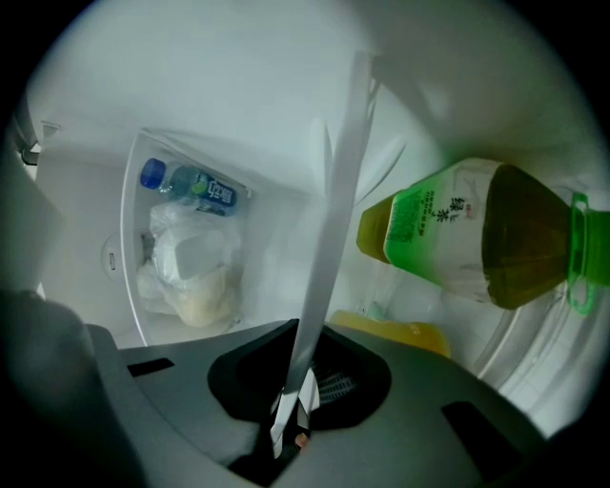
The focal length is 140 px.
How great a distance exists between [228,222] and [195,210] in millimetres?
95

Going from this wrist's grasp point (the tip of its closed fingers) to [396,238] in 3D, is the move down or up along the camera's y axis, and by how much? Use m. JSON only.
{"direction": "up", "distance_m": 0.060}

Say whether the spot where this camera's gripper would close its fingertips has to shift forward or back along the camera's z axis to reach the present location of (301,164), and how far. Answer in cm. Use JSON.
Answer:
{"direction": "forward", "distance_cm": 5.8}

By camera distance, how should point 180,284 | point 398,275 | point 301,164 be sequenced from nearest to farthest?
point 301,164 → point 180,284 → point 398,275

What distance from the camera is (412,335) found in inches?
4.77

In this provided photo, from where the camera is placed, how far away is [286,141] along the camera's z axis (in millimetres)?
119

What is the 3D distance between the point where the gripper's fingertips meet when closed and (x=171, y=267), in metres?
0.202

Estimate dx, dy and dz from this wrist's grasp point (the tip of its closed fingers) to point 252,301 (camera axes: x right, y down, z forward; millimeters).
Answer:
(-142, 100, 271)

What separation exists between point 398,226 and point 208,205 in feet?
0.917

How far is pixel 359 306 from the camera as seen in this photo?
0.336 metres

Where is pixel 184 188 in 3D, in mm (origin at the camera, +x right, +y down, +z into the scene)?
(-177, -87, 167)

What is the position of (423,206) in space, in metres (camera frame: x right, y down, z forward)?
(0.080, -0.028, 0.080)

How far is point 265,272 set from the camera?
0.360 m

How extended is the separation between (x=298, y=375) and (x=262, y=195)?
0.349m

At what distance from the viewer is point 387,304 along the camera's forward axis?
0.950 feet

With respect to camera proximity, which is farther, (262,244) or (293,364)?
(262,244)

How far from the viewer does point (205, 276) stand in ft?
0.770

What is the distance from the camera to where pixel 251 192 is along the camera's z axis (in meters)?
0.326

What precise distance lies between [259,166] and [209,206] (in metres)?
0.121

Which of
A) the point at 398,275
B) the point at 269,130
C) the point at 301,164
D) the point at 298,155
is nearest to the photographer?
the point at 269,130

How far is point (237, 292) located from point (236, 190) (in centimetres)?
26.0

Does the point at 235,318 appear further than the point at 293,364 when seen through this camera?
Yes

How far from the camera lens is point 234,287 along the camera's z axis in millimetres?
345

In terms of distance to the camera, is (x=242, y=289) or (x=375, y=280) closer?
(x=375, y=280)

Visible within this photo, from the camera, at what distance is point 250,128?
0.101m

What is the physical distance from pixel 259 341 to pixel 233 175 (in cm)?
26.0

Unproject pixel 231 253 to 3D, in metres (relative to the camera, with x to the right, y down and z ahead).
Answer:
(-0.171, 0.013, 0.312)
